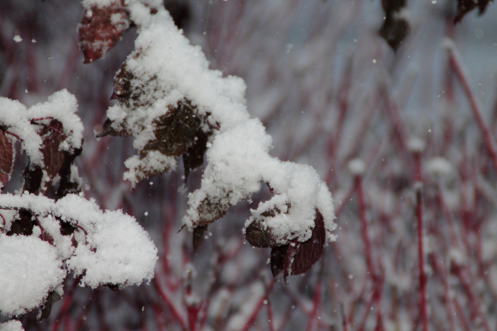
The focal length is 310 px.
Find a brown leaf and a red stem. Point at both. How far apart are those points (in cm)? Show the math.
Brown leaf: at (299, 252), depth ≈ 24.0 cm
Red stem: at (365, 227), depth ≈ 47.8 cm
Difference across the image ≈ 14.2 cm
Depth difference = 47.8 - 24.0 = 23.8 cm
Straight-line distance = √(difference across the image² + depth difference²) = √(14.2² + 23.8²) = 27.7 cm
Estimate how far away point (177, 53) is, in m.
0.249
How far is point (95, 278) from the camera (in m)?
0.230
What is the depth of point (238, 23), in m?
0.419
